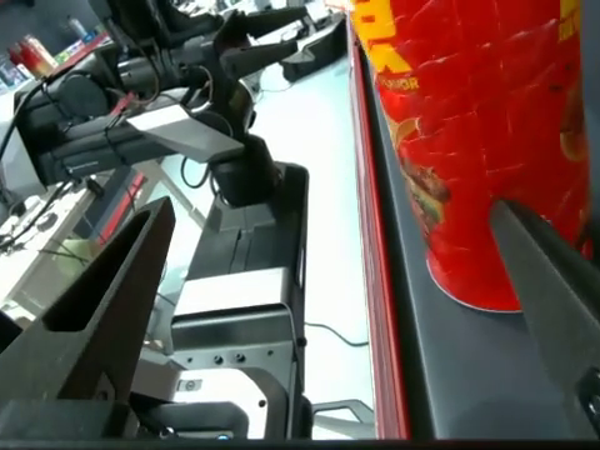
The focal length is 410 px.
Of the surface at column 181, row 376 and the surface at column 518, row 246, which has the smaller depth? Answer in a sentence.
The surface at column 518, row 246 is closer.

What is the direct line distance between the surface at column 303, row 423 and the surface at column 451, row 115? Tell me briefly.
Just about 36.1 centimeters.

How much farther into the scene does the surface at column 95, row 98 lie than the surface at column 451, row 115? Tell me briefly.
34.6 centimeters farther.

